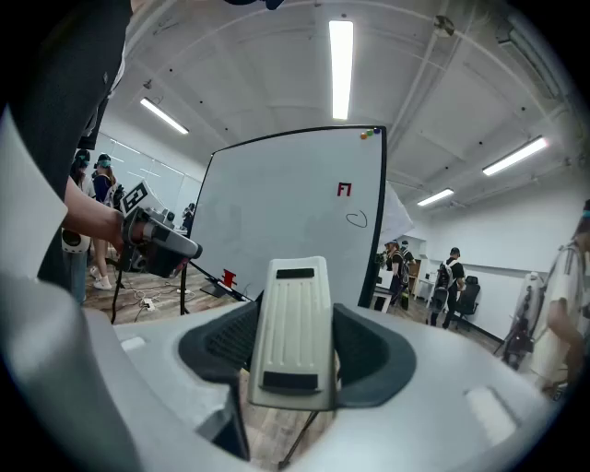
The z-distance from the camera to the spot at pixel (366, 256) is 46.5 cm.
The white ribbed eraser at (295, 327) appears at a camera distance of 8.1 cm.
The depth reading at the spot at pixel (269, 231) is 64.4 cm.
